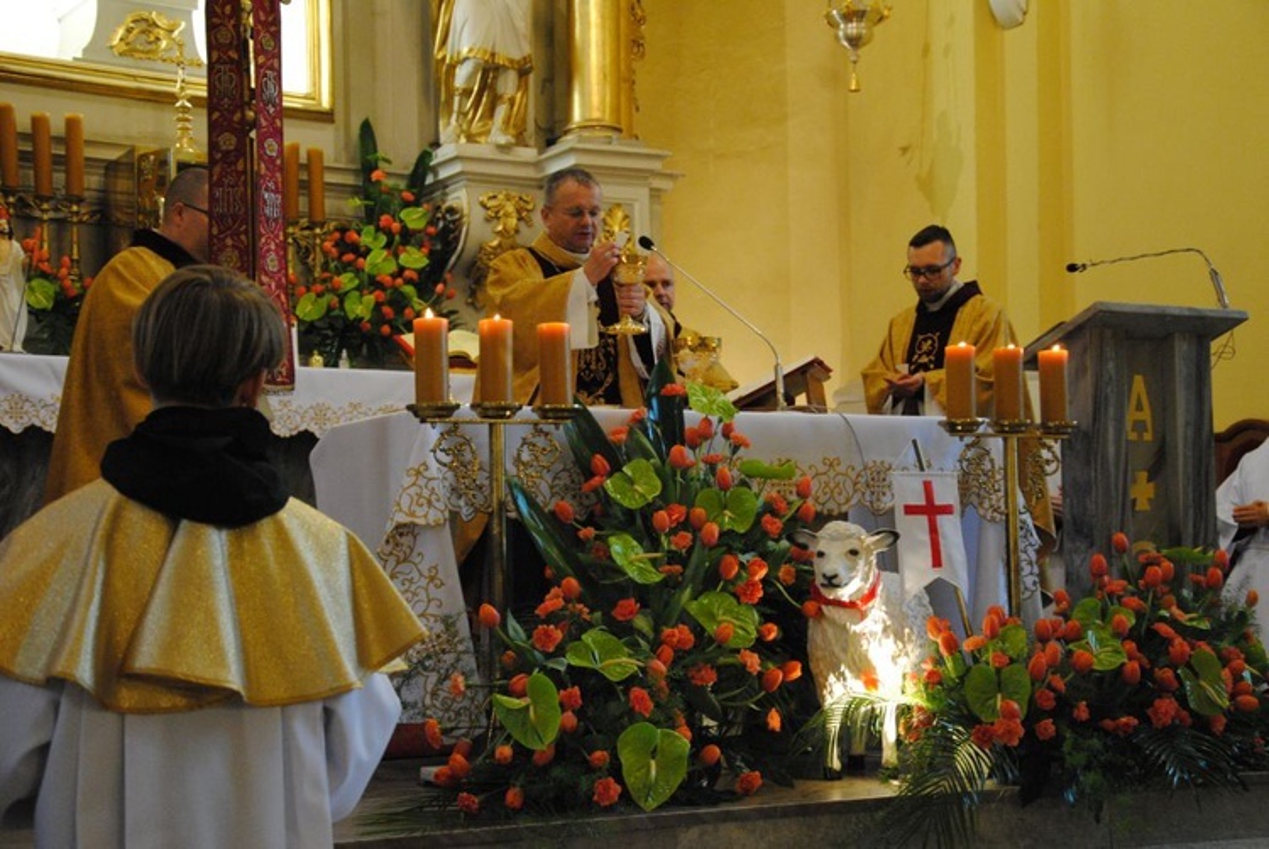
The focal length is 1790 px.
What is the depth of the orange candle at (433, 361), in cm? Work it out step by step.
Edge pixels: (430, 314), (431, 407)
Actual size ≈ 20.6 cm
Apparent size = √((431 − 430)² + (407 − 314)²) = 93 px
Distance = focal length × actual size / apparent size = 1790 × 20.6 / 93 = 396.5 cm
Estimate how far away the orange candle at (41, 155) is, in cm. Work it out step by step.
Edge pixels: (40, 113), (44, 197)
Actual size ≈ 31.6 cm
Apparent size = √((44 − 40)² + (197 − 113)²) = 84 px
Distance = focal length × actual size / apparent size = 1790 × 31.6 / 84 = 673.4 cm
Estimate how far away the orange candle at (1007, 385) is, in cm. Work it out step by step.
Edge pixels: (1008, 345), (1008, 424)
Actual size ≈ 19.7 cm
Apparent size = 424 − 345 = 79 px
Distance = focal length × actual size / apparent size = 1790 × 19.7 / 79 = 446.4 cm
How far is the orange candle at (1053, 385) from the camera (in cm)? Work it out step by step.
Edge pixels: (1053, 345), (1054, 426)
Actual size ≈ 20.3 cm
Apparent size = √((1054 − 1053)² + (426 − 345)²) = 81 px
Distance = focal length × actual size / apparent size = 1790 × 20.3 / 81 = 448.6 cm
